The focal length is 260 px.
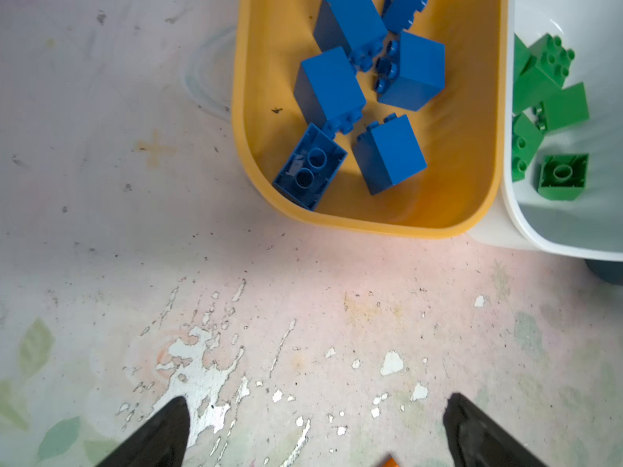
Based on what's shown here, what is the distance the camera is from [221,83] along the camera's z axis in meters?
0.199

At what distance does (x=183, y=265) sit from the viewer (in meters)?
0.180

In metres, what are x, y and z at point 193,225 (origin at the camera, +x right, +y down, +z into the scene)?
(-0.082, -0.005, 0.185)

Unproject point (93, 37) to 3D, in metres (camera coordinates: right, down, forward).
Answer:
(-0.141, -0.118, 0.183)

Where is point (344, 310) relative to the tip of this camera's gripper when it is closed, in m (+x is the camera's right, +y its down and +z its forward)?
(0.025, 0.000, 0.113)

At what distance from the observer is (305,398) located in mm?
189

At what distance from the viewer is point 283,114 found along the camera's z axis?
204 mm

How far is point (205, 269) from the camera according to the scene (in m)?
0.183

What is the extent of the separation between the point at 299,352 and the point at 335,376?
34mm

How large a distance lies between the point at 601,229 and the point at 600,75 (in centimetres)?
13.8

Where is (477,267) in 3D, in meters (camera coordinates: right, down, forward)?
(0.153, 0.030, 0.237)

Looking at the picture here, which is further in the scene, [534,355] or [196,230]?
[534,355]

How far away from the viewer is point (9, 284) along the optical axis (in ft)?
0.518

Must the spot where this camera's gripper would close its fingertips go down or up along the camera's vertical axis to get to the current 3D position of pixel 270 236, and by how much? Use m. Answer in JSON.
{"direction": "up", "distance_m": 0.055}

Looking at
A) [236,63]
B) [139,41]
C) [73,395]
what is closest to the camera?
[236,63]

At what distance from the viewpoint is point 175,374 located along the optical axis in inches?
6.77

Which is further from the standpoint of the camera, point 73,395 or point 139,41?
point 139,41

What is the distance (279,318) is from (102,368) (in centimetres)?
11.4

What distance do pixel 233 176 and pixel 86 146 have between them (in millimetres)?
91

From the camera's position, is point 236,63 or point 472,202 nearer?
point 236,63

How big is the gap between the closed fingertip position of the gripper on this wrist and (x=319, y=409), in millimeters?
122

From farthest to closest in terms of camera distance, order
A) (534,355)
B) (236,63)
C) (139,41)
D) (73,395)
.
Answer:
(534,355) > (139,41) > (73,395) > (236,63)

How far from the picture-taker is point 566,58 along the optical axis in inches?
8.54

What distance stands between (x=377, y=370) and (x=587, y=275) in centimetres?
25.4

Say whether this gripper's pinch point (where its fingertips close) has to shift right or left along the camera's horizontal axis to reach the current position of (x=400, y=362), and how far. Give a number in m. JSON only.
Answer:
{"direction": "right", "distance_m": 0.074}

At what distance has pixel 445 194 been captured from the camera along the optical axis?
196 millimetres

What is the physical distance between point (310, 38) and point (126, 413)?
0.919 feet
